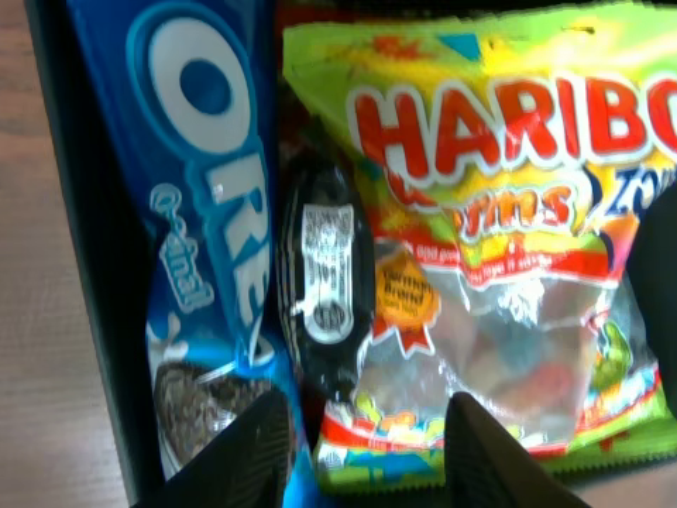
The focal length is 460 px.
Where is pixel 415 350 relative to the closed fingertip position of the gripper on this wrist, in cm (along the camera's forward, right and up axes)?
(3.7, 1.8, 0.6)

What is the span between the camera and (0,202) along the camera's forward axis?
0.564ft

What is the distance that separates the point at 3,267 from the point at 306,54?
146 millimetres

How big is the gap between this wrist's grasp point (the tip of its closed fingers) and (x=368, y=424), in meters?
0.051

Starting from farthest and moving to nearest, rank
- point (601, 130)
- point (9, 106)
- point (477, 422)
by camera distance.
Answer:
point (9, 106) → point (601, 130) → point (477, 422)

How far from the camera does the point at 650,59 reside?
0.392 ft

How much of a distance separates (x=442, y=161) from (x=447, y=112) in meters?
0.013

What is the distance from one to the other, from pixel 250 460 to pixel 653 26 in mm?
137

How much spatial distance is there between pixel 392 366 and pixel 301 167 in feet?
0.206

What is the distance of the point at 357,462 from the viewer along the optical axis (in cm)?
15.2

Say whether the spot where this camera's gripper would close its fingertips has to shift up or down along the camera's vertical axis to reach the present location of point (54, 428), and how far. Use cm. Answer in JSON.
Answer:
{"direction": "down", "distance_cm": 3.7}

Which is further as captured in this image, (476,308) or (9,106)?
(9,106)

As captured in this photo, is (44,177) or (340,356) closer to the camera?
(340,356)

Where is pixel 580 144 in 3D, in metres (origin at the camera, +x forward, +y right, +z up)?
(0.124, 0.068, 0.031)

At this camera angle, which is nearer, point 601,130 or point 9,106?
point 601,130

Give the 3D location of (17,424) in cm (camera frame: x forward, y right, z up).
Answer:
(18.9, -12.8, -6.8)

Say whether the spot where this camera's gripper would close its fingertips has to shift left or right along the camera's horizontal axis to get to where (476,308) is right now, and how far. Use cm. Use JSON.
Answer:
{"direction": "right", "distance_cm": 3.6}

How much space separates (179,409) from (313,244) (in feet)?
0.172

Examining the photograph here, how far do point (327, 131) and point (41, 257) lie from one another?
129 mm

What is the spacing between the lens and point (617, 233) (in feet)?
0.429

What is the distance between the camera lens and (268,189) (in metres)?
0.113

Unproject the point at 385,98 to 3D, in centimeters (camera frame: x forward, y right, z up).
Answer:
(11.6, 1.2, 4.0)

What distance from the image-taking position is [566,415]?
5.66 inches

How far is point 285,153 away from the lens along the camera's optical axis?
0.121 metres

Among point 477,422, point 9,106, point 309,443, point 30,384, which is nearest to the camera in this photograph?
point 477,422

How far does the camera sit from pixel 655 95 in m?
0.124

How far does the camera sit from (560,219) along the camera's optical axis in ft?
0.426
